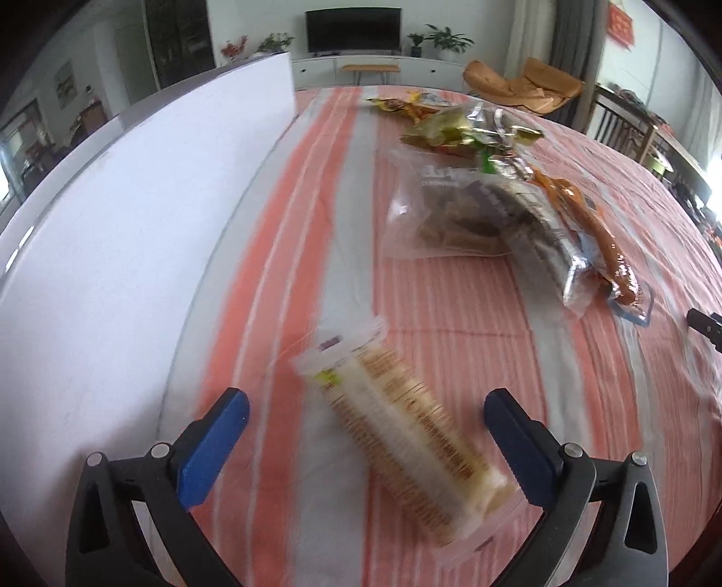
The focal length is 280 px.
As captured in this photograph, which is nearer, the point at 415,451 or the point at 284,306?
the point at 415,451

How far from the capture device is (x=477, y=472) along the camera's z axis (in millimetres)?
88

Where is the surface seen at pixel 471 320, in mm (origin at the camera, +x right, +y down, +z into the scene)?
(56, 6, 138)

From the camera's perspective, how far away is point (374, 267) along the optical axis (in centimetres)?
15.8

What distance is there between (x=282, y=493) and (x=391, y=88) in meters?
0.587

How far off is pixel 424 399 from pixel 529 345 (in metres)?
0.070

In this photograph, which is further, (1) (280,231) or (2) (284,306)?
(1) (280,231)

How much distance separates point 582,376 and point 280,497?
0.538 ft

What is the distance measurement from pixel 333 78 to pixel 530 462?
289.8 centimetres

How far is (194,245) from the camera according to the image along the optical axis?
0.142 metres

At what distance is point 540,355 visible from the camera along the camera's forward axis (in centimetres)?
12.6

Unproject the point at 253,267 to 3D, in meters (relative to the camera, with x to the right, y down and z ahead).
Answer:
(-0.067, -0.026, 0.159)

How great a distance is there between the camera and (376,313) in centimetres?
14.1

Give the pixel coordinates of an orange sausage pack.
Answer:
[601, 244]

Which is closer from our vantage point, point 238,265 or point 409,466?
point 409,466

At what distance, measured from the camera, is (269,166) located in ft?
0.754

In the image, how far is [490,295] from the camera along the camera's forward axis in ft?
0.483

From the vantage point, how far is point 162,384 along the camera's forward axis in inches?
4.41

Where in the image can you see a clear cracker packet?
(400, 450)

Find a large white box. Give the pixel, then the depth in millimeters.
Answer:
(136, 217), 87 millimeters
